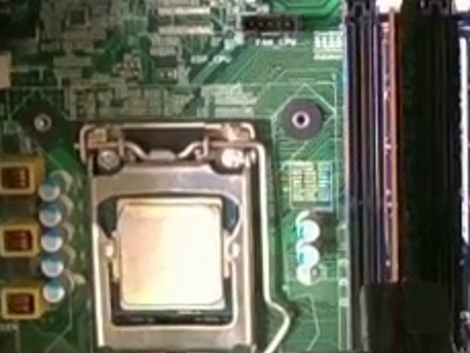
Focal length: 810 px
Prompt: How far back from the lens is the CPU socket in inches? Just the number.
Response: 9.1

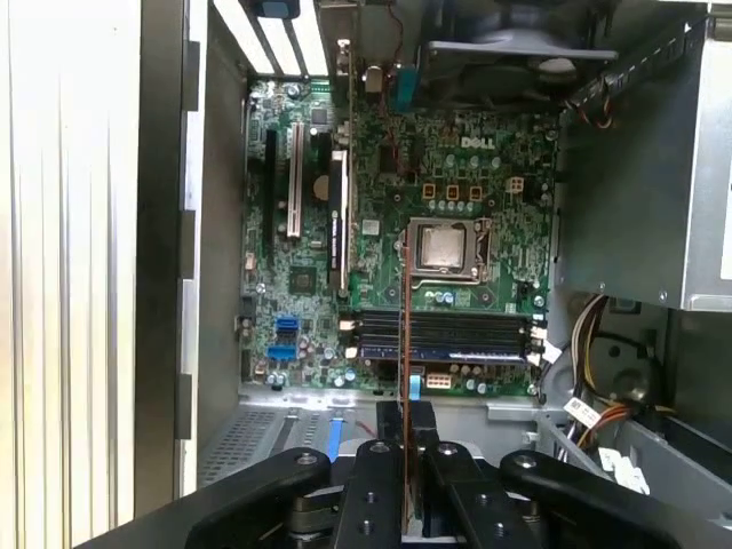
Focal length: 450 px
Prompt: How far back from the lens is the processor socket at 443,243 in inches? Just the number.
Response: 14.0

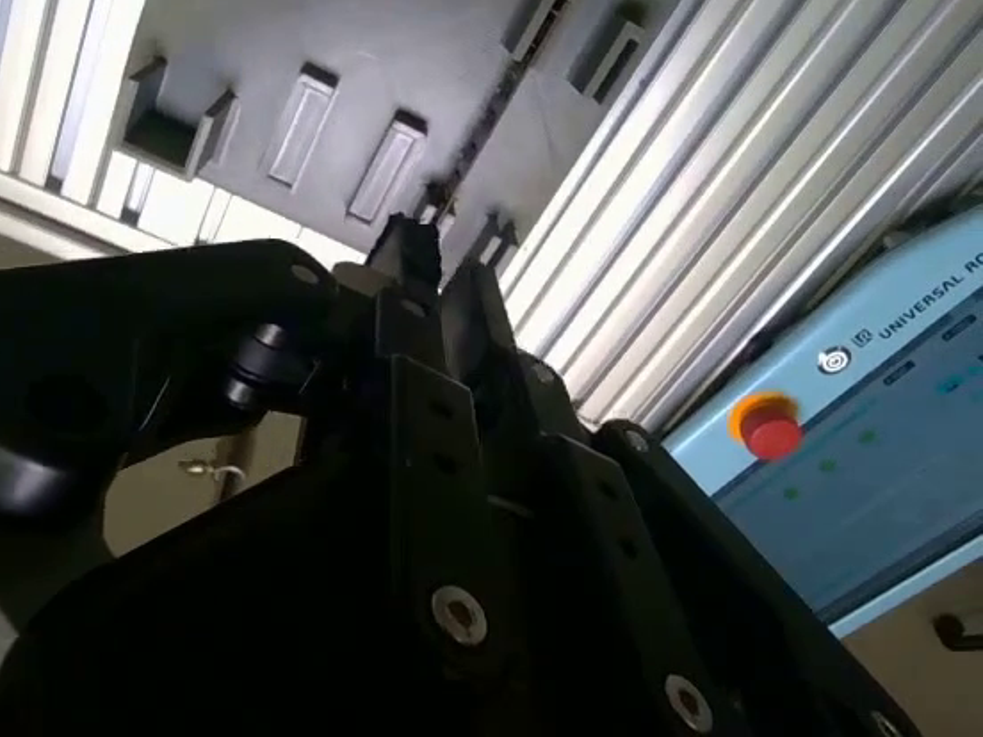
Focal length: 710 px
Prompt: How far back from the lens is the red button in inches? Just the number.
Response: 14.8

